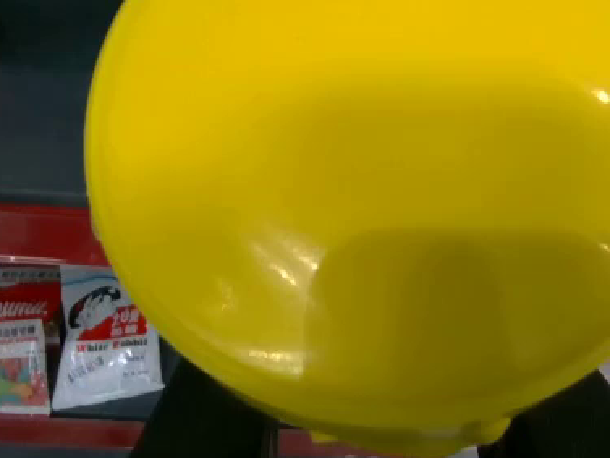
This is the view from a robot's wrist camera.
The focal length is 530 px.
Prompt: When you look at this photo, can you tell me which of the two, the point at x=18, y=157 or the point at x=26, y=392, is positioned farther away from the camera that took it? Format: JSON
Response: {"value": "point at x=26, y=392"}

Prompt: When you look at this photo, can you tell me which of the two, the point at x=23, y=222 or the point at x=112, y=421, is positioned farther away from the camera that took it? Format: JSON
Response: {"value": "point at x=112, y=421"}

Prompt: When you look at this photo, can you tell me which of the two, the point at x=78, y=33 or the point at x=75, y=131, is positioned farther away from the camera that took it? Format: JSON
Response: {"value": "point at x=78, y=33"}

